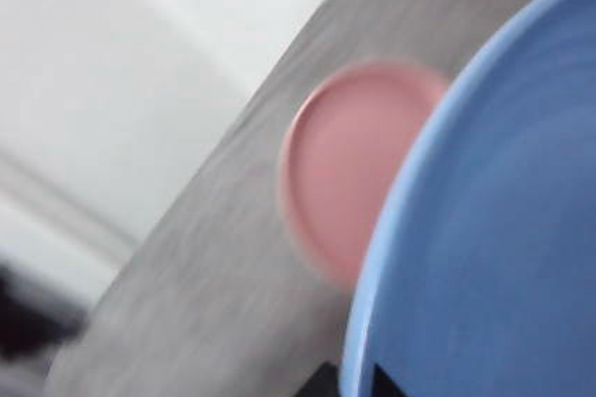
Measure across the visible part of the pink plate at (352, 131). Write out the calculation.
True size: about 17.2 cm
Edges: (302, 248), (389, 62)
Size in the image = sqrt((389 - 302)^2 + (248 - 62)^2) = 205 px
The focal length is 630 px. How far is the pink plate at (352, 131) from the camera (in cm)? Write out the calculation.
Distance from the camera = focal length * true size / size in the image = 630 * 17.2 / 205 = 52.9 cm
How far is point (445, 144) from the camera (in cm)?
11.6
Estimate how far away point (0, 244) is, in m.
1.45
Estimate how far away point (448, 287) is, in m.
0.13
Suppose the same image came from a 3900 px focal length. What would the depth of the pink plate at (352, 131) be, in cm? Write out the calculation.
Distance from the camera = focal length * true size / size in the image = 3900 * 17.2 / 205 = 327.2 cm
